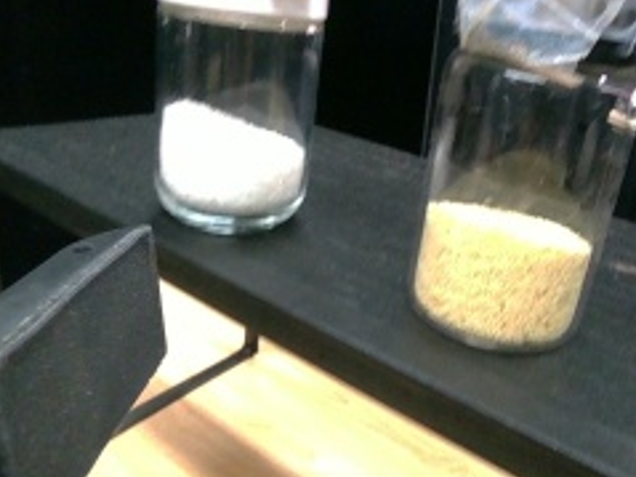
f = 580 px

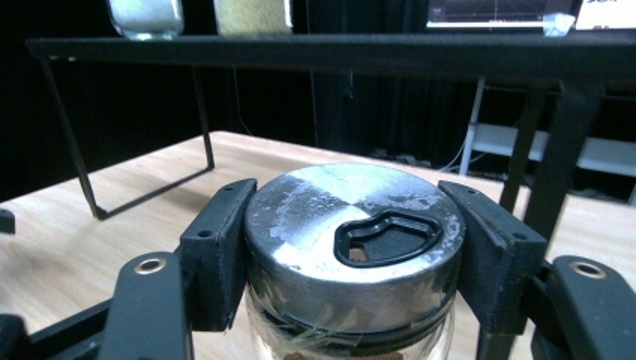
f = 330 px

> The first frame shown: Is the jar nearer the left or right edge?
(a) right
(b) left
(a) right
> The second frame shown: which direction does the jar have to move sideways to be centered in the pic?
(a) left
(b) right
(b) right
